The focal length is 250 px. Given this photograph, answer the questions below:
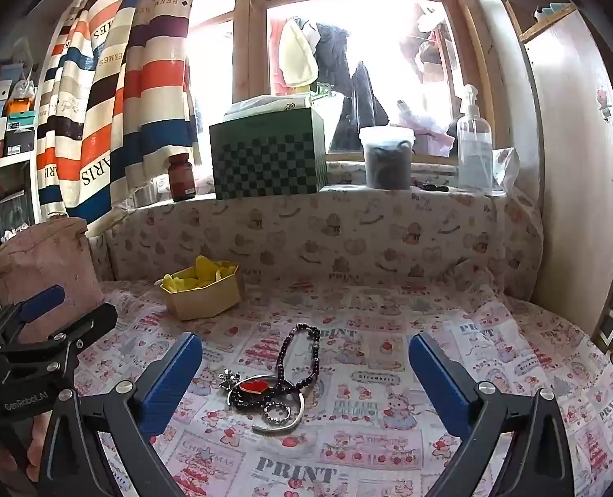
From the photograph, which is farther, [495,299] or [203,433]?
[495,299]

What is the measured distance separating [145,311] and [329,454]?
1.039ft

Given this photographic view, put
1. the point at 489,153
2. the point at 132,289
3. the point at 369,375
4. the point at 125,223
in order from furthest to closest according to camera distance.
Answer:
the point at 125,223 > the point at 132,289 > the point at 489,153 > the point at 369,375

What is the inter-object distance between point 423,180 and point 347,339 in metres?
0.358

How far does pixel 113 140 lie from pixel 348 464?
622mm

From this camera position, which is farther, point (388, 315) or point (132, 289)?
point (132, 289)

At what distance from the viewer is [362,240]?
40.0cm

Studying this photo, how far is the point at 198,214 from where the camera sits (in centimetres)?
44.9

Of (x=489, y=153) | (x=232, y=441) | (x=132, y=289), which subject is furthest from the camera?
(x=132, y=289)

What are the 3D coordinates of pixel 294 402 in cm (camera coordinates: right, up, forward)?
(-1.0, -12.7, 17.6)

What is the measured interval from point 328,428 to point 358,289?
0.761ft

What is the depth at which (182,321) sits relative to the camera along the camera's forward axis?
29.2 cm

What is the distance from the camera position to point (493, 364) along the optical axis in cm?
16.7

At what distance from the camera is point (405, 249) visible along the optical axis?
0.389 meters

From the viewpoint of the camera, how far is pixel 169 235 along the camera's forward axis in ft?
1.577

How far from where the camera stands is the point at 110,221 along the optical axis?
49.2cm

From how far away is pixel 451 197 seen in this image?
13.56 inches

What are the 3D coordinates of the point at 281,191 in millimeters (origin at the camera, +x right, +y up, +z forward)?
(-39, 89, 379)

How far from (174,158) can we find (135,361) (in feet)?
1.356

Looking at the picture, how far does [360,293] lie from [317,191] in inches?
6.49

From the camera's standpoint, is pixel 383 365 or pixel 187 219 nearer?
pixel 383 365

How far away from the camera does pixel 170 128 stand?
1.351ft

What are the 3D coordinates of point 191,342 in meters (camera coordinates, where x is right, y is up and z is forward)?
(-0.048, -0.039, 0.091)
